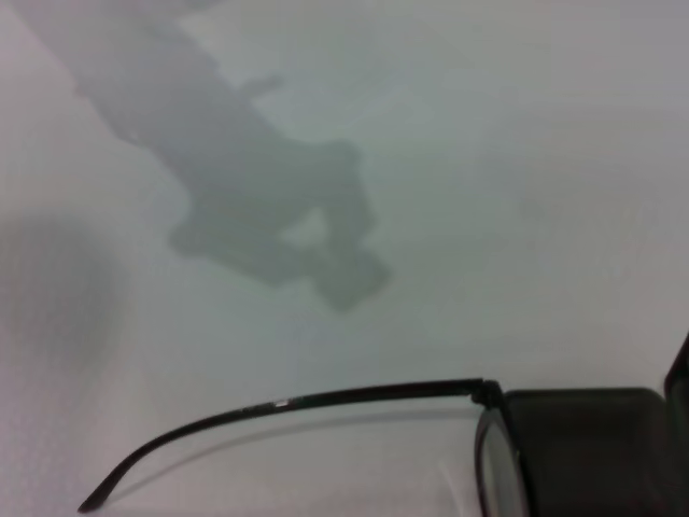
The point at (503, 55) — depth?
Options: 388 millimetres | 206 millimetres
388 millimetres
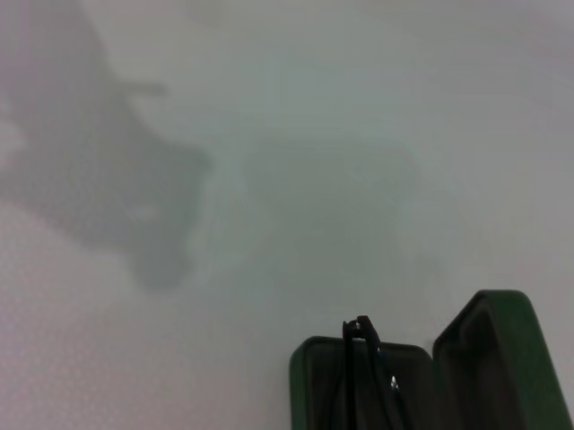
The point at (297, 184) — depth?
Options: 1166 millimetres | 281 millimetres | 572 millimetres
281 millimetres
